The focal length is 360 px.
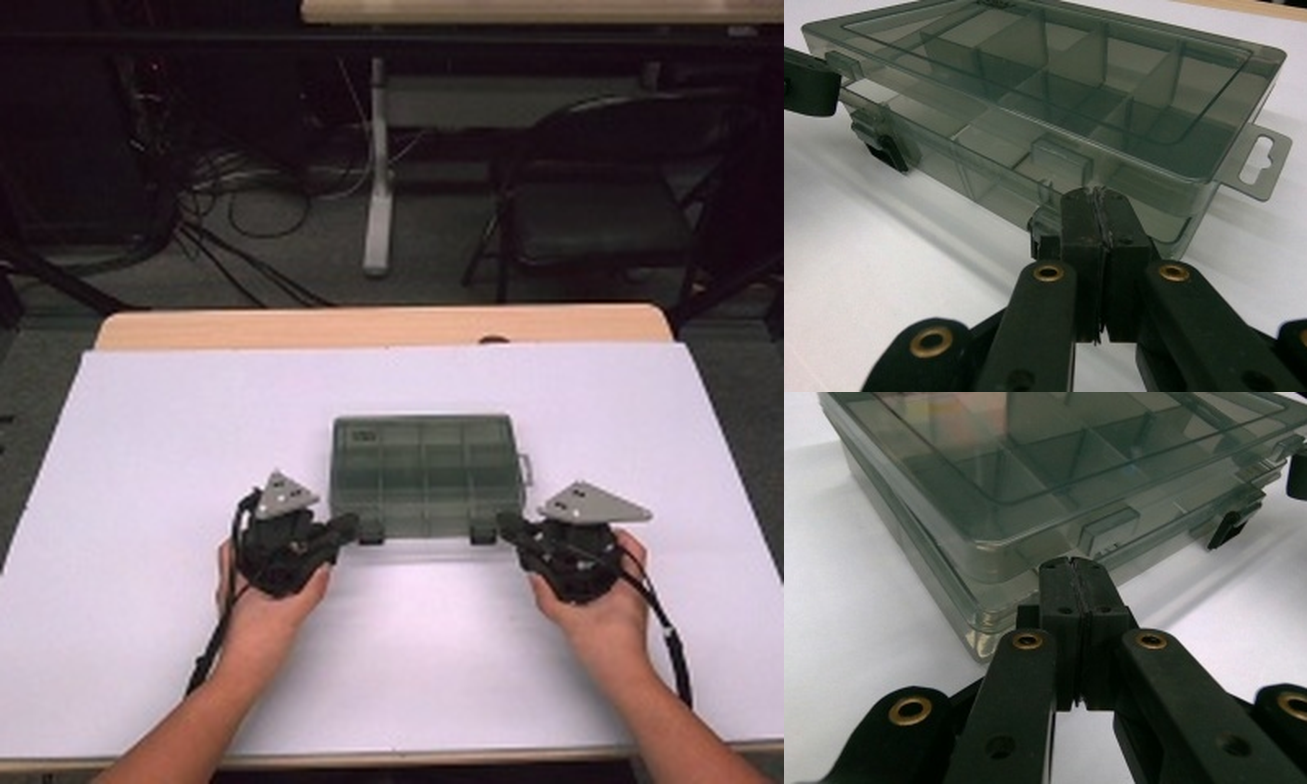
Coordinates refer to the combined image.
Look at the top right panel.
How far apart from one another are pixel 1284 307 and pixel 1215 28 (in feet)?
0.800

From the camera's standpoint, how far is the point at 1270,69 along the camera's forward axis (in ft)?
0.531

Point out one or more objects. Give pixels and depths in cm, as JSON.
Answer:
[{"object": "box", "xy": [1059, 74], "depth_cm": 18.8}]

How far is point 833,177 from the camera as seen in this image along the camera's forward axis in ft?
0.657

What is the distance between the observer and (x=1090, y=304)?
0.076 metres

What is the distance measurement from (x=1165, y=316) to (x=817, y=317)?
143 mm

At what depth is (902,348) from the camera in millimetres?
56

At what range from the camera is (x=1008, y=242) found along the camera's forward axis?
0.162 meters

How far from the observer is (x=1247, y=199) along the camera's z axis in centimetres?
16.6

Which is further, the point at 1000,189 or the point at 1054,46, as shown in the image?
the point at 1054,46

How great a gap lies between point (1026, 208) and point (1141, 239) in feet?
0.250

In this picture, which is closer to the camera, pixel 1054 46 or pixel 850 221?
pixel 850 221

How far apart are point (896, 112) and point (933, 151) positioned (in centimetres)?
2.5

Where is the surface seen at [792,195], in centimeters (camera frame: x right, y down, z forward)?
(-13.4, 0.0, 19.4)

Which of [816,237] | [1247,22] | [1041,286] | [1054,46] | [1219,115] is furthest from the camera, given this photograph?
[1247,22]

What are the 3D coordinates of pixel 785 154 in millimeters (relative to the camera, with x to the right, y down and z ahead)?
(-156, -25, 218)

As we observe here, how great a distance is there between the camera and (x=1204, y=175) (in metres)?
0.110

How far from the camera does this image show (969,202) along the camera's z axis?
0.589 feet
